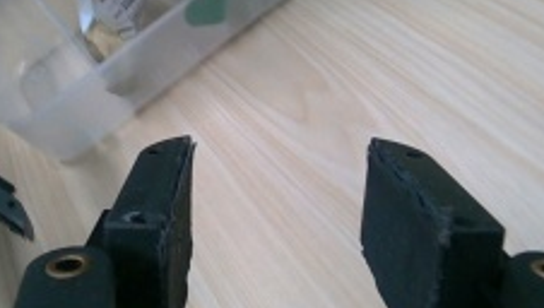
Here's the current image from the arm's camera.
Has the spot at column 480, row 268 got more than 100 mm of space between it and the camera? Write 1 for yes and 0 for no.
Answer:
0
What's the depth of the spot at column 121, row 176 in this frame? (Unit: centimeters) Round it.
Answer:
30
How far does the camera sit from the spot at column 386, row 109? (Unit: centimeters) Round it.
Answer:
27
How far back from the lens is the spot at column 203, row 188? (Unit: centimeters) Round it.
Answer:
28
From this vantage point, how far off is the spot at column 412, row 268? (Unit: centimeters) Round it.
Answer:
8
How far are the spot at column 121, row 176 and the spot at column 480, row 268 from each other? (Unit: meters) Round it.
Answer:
0.25
